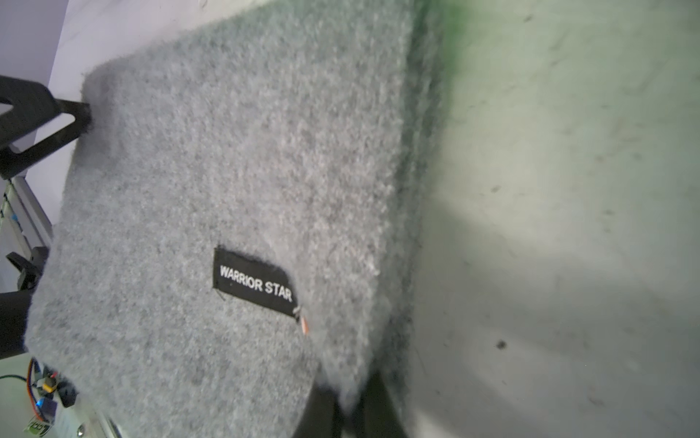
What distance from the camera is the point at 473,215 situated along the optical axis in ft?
0.327

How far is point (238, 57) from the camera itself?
101 mm

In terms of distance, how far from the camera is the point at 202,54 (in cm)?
11.5

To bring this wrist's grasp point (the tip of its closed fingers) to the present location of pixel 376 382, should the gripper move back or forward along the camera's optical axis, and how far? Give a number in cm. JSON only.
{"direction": "back", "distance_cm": 2.4}

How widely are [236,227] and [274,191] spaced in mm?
29

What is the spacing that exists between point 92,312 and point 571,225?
276 mm

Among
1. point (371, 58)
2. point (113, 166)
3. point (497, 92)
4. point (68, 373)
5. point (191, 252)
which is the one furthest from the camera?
point (68, 373)

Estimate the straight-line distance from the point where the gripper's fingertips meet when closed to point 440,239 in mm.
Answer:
58

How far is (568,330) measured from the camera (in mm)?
85

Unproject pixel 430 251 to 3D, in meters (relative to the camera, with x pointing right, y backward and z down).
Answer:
(0.037, -0.106, 0.014)

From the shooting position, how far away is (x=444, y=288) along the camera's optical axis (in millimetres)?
104

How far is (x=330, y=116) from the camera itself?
0.257 feet

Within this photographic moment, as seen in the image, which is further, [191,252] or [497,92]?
[191,252]

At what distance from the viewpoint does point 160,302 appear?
137mm

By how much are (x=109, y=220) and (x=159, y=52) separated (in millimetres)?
106

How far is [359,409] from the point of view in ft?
0.219

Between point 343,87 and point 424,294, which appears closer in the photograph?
point 343,87

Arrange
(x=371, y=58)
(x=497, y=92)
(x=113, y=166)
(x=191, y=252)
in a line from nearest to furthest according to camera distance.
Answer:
(x=371, y=58) < (x=497, y=92) < (x=191, y=252) < (x=113, y=166)

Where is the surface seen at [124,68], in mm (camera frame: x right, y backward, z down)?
(-147, -162, -91)

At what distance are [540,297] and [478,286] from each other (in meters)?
0.020

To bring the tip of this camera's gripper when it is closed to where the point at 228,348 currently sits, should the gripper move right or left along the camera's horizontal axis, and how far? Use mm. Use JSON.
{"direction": "left", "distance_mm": 56}

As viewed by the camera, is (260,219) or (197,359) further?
(197,359)

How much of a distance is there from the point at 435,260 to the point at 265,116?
88mm

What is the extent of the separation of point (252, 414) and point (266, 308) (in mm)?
49

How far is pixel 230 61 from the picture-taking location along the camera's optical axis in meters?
0.104

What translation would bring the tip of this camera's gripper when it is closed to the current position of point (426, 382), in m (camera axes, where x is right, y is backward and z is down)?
(0.034, -0.010, 0.016)

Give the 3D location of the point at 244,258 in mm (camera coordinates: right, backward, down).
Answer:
(-44, -107, 17)
